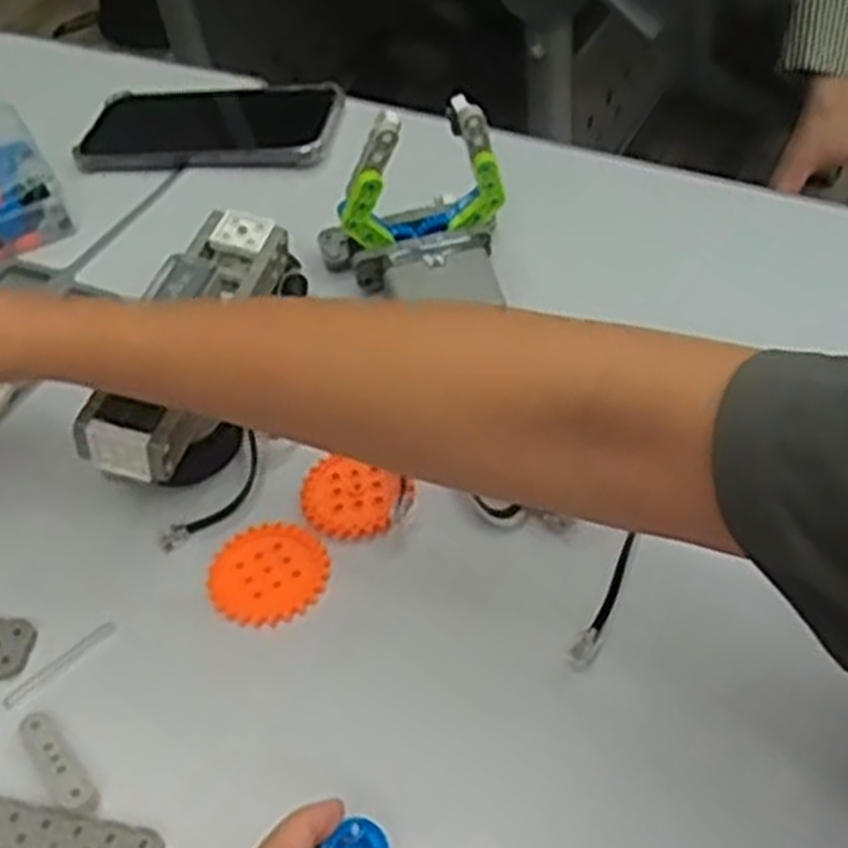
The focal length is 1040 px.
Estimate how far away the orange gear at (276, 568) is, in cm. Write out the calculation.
Endpoints: (207, 575), (330, 575)
Actual span ≈ 5.3 cm
Apparent span = 330 − 207 = 123 px
Depth = focal length × actual span / apparent span = 1040 × 5.3 / 123 = 44.8 cm
